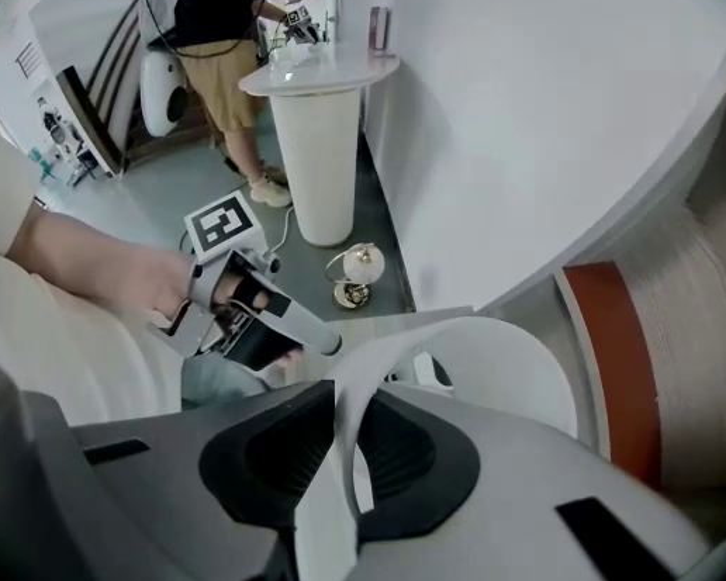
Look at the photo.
farther of point column 389, row 144 and point column 286, row 391 - point column 389, row 144
point column 208, row 149 rearward offset from point column 331, row 346 - 1267 mm
the floor near column 389, row 230 distance to camera - 1152 mm
camera-to-point column 182, row 297 distance - 174 mm
depth reading for point column 428, row 215 - 685 mm
